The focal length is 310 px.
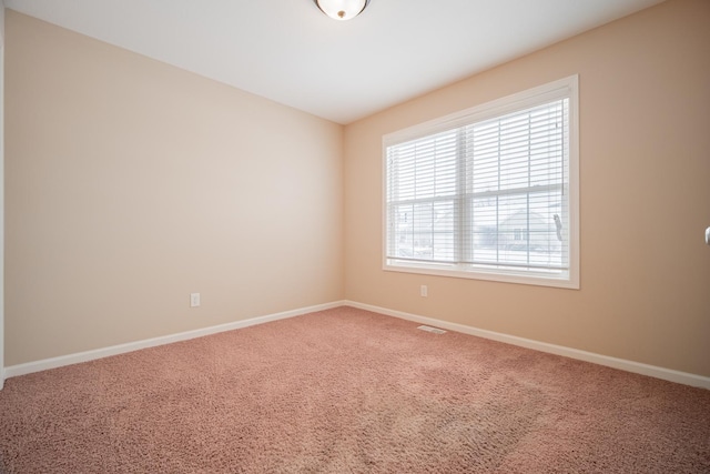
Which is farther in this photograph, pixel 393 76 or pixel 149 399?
pixel 393 76

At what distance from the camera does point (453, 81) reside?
123 inches

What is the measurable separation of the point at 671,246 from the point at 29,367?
4415 mm

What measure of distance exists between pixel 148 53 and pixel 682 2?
392cm

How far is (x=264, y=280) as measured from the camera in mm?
3496

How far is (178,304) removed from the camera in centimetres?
286

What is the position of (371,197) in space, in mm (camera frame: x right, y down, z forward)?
(208, -517, 4012)

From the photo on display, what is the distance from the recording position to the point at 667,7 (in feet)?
6.67

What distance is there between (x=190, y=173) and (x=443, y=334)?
2872 millimetres

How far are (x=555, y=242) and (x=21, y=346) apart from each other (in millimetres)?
4026

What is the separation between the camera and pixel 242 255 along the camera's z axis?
3.31 meters

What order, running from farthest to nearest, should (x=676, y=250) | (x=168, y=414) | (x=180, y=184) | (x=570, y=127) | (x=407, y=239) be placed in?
(x=407, y=239) > (x=180, y=184) > (x=570, y=127) > (x=676, y=250) > (x=168, y=414)

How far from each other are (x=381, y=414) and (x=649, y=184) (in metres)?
2.31

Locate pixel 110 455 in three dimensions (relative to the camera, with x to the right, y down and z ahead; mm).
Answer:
(-1055, 943, 1338)

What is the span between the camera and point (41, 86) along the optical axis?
2.22m

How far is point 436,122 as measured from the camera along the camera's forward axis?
10.9 feet

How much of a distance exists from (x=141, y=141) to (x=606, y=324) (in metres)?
3.96

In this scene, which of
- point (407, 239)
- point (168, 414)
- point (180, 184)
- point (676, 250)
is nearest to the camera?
point (168, 414)

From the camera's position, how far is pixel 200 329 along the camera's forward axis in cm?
298

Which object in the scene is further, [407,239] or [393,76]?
[407,239]

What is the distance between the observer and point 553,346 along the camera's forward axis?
2.52m

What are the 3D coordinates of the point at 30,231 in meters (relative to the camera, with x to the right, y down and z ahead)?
(-2.27, -0.04, 2.17)

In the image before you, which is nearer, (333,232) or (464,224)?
(464,224)
